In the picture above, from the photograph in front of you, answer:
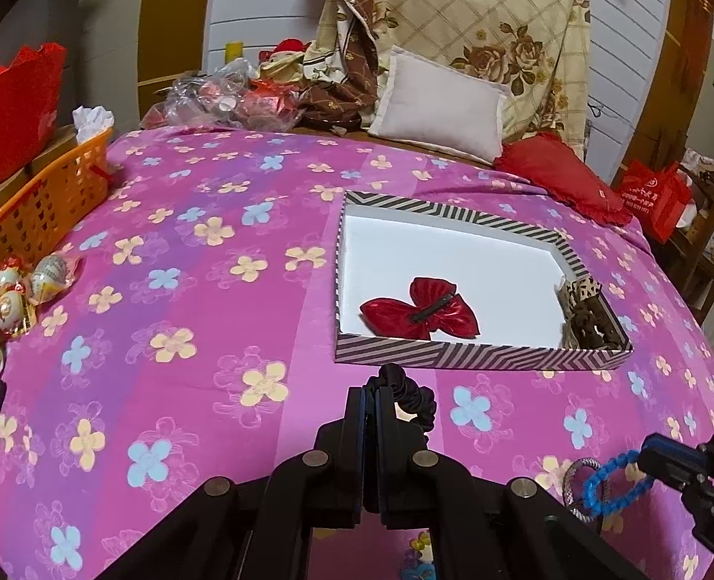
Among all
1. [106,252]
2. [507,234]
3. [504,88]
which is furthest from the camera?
[504,88]

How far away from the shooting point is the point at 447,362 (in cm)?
23.9

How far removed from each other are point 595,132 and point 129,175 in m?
1.521

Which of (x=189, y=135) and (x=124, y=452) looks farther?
(x=189, y=135)

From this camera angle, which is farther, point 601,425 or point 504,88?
point 504,88

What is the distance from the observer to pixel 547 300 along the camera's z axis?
13.33 inches

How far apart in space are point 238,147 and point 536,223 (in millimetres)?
601

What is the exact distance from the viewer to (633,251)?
559mm

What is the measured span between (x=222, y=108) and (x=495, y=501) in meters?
1.001

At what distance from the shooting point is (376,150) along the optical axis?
636 mm

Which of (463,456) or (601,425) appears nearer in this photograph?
(463,456)

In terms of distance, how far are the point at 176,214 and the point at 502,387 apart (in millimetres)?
434

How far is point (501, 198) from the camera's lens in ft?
1.820

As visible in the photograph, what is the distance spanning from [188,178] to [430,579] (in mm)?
579

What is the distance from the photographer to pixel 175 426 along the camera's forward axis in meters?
0.181

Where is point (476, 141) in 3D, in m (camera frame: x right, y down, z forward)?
(0.342, -0.442, 0.809)

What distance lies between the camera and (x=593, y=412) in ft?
0.744

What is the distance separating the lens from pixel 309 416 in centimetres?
20.5

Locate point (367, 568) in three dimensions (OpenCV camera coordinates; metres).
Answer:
(0.004, 0.163, 0.132)

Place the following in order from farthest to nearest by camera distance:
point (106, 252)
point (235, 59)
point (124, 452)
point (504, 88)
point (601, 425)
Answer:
point (504, 88) > point (235, 59) > point (106, 252) > point (601, 425) > point (124, 452)

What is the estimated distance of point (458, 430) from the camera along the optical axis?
0.208 m

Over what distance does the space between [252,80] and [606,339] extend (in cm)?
104.0

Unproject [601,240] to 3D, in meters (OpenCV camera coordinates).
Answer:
(0.528, -0.120, 0.533)
